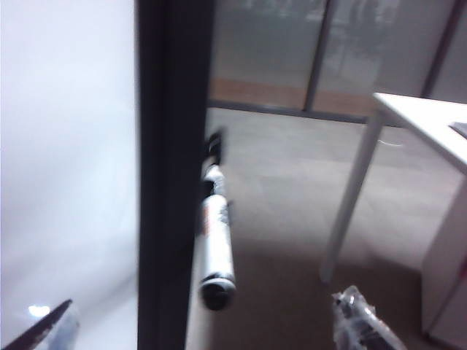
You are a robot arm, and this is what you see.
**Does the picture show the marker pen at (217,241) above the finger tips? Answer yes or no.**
Yes

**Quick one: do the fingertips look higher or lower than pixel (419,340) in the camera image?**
Higher

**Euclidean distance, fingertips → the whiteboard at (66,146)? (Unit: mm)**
129 millimeters

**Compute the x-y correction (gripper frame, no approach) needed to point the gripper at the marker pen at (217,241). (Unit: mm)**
Left: 4 millimeters / down: 44 millimeters

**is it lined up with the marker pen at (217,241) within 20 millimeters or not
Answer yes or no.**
No

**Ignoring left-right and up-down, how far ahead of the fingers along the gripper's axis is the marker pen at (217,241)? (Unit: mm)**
72 millimeters

